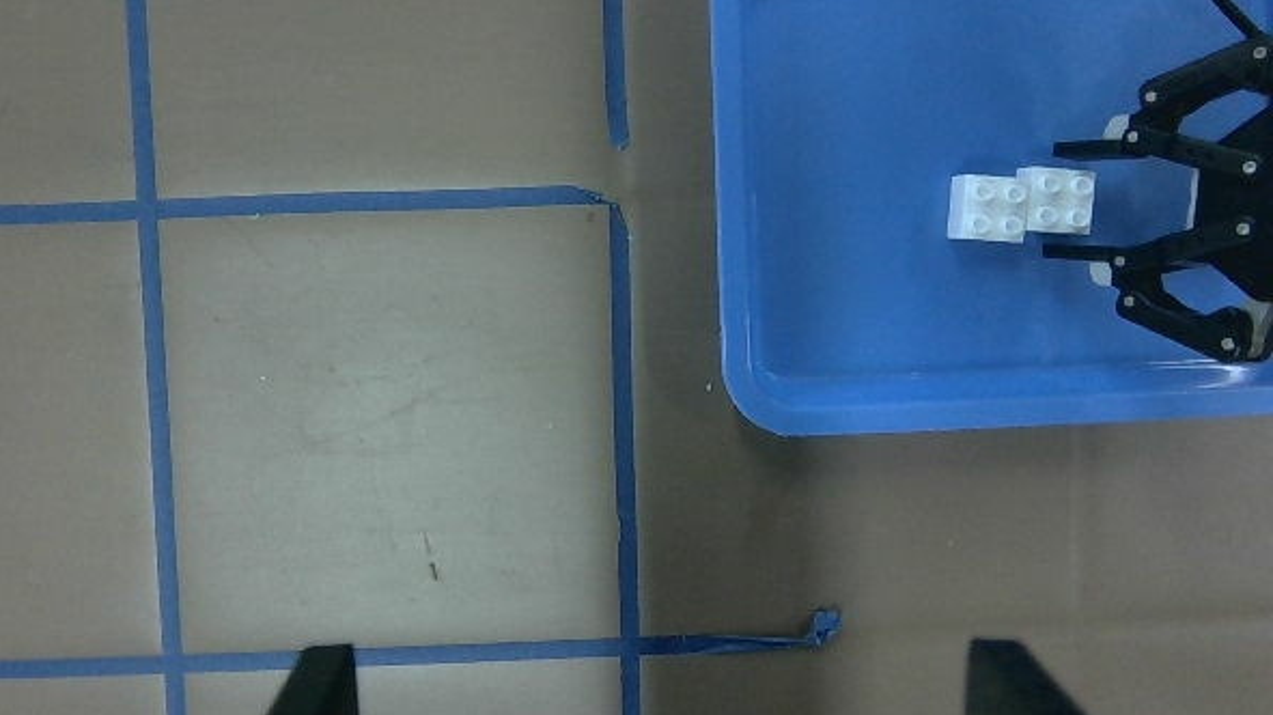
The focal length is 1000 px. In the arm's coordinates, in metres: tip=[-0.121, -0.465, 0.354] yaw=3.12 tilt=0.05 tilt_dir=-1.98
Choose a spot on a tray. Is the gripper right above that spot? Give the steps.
Tray: at (916, 33)
Where the gripper would land: (602, 360)
Gap right in the picture ≈ 0.162 m
Gap up in the picture ≈ 0.168 m
Picture right, in the arm's axes = (cos(yaw), sin(yaw)) = (cos(3.12), sin(3.12)) = (-1.000, 0.022)
Picture up, in the arm's axes = (-sin(yaw), cos(yaw)) = (-0.022, -1.000)
Move = gap right × picture right + gap up × picture up = 0.162 × (-1.000, 0.022) + 0.168 × (-0.022, -1.000) = (-0.166, -0.164) m
Goal = tip + move = (-0.121, -0.465) + (-0.166, -0.164) = (-0.287, -0.629) m
Distance to move = √((-0.166)² + (-0.164)²) = 0.233 m
Lined up (within 0.02 m)? 0.233 ≥ 0.02, so no
